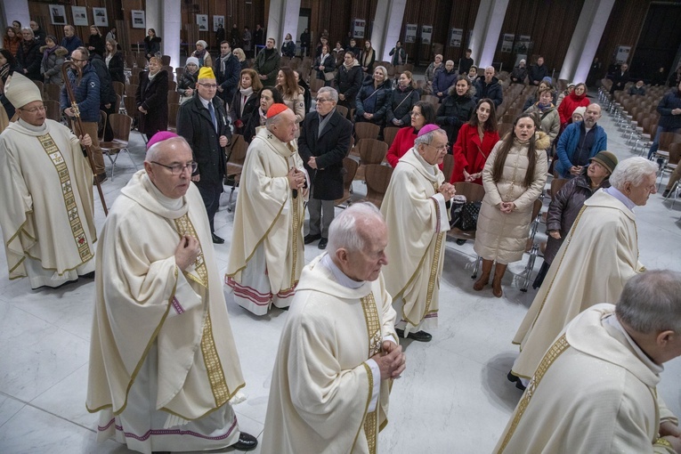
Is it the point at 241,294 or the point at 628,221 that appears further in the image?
the point at 241,294

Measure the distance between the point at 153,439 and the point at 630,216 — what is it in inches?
127

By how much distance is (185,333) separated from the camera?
253 cm

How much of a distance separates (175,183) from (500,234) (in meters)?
3.45

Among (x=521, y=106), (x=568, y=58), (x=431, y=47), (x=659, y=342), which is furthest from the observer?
(x=431, y=47)

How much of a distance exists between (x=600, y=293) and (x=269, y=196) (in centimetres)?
256

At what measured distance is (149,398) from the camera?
2594 millimetres

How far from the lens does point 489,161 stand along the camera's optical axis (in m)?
4.77

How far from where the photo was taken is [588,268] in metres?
3.10

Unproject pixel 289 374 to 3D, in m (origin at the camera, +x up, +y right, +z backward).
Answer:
(-0.59, -0.20, -1.88)

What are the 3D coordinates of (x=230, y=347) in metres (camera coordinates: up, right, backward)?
(-0.72, -0.66, -2.81)

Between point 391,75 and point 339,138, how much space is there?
474 inches

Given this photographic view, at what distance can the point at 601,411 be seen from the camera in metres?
1.69

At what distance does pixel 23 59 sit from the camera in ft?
36.4

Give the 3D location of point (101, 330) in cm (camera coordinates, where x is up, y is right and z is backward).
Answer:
(-54, -124, -243)

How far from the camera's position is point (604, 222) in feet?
9.76

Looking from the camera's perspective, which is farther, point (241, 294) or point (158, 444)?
point (241, 294)

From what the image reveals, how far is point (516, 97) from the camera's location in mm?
13242

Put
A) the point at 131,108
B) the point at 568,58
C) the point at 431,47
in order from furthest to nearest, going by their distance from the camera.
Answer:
the point at 431,47
the point at 568,58
the point at 131,108

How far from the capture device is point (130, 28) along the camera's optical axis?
18000 millimetres

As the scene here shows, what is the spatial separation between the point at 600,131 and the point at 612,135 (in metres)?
8.50

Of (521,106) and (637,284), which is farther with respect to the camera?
(521,106)

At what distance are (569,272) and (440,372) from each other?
1.30m
